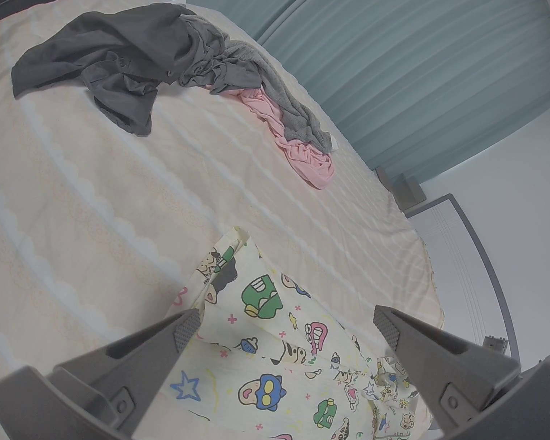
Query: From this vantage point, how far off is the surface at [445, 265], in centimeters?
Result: 88.2cm
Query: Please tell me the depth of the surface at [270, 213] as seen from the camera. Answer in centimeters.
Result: 29.6cm
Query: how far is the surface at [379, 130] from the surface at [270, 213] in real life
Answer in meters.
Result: 1.386m
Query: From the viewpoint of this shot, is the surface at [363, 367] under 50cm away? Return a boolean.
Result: true
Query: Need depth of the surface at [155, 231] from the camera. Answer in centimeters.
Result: 17.0cm
